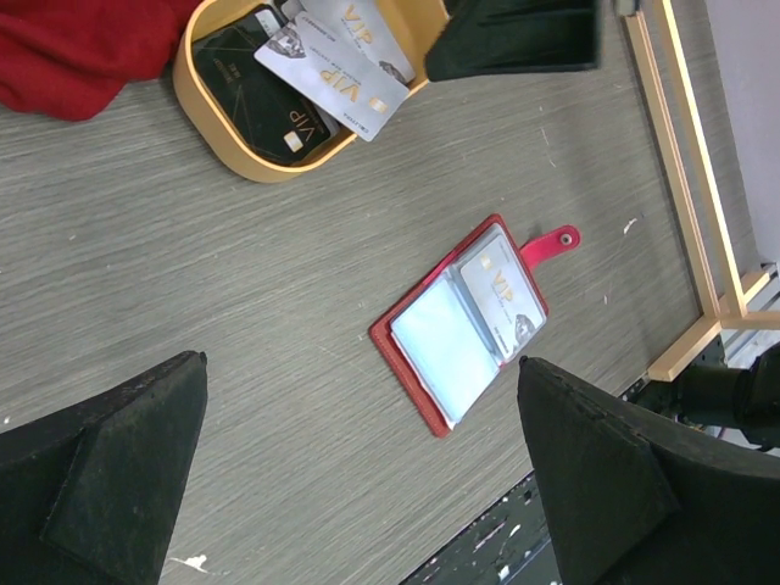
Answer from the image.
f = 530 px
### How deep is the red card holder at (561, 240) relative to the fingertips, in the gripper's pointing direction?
23.9 centimeters

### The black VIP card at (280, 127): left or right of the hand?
left

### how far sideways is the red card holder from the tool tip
right 16.5 centimeters

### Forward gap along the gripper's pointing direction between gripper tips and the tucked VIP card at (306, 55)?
23.6 centimeters

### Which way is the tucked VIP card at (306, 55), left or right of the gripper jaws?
left

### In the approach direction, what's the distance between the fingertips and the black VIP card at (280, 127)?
20.0 centimeters

